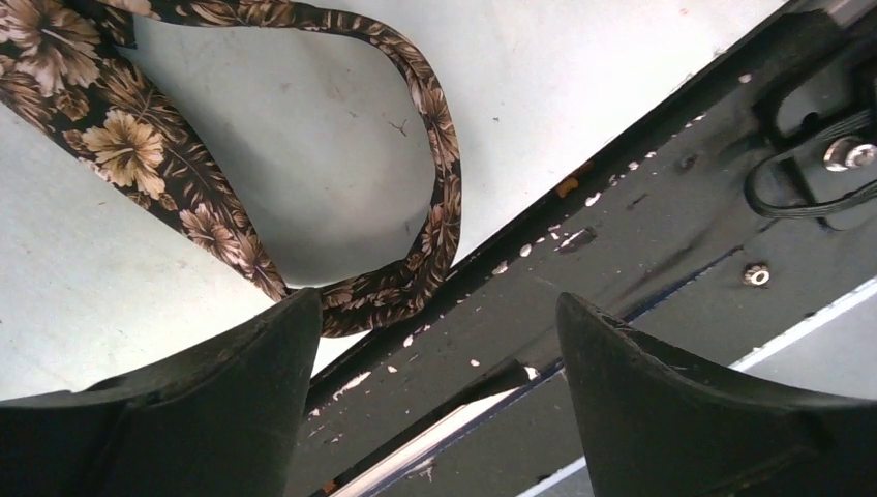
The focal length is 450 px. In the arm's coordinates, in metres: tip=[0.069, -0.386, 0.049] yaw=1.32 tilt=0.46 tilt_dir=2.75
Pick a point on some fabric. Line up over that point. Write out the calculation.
Fabric: at (74, 88)
Spot straight below the gripper: (433, 292)
Gap right in the picture ≈ -0.113 m
Gap up in the picture ≈ 0.067 m
Picture right, in the arm's axes = (cos(yaw), sin(yaw)) = (cos(1.32), sin(1.32)) = (0.248, 0.969)
Picture up, in the arm's axes = (-sin(yaw), cos(yaw)) = (-0.969, 0.248)
Move = gap right × picture right + gap up × picture up = -0.113 × (0.248, 0.969) + 0.067 × (-0.969, 0.248) = (-0.093, -0.093) m
Goal = tip + move = (0.069, -0.386) + (-0.093, -0.093) = (-0.024, -0.479) m
Distance to move = √((-0.093)² + (-0.093)²) = 0.132 m
Lined up before the move (within 0.02 m)? 0.132 ≥ 0.02, so no
